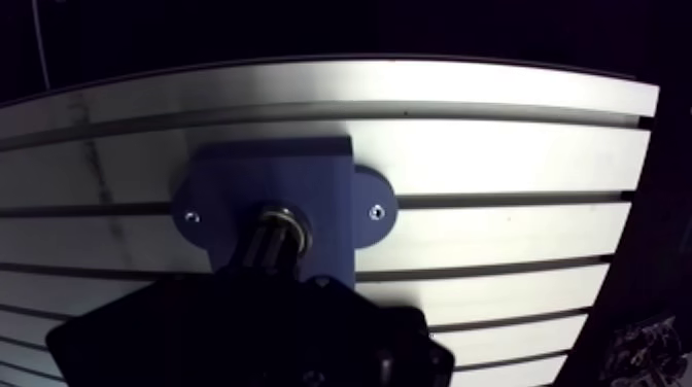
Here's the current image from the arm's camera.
Prompt: What depth does the camera see the surface at 145,272 at?
Response: 235 mm.

Prompt: Tell me the distance from the viewpoint to the surface at 419,138.
Response: 190 mm.

Prompt: How far is the surface at 419,138 away from the surface at 236,155?
Response: 88 mm.

